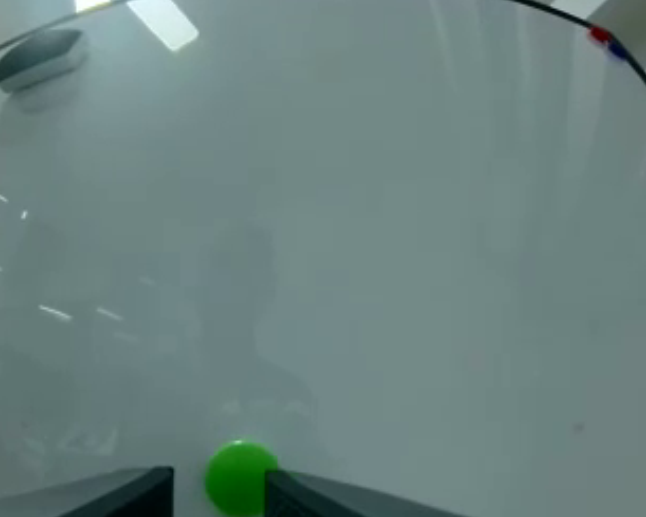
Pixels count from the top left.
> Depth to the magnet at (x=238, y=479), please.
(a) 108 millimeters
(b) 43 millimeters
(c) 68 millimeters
a
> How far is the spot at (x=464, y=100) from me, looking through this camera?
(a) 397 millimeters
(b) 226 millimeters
b
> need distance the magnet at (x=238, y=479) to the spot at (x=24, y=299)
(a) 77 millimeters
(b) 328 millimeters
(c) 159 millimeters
c
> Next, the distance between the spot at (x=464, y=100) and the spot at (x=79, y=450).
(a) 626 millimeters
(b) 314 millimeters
b
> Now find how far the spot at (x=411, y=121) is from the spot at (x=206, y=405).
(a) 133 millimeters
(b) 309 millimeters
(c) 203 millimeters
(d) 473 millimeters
c
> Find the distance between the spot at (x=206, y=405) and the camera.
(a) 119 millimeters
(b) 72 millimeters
a
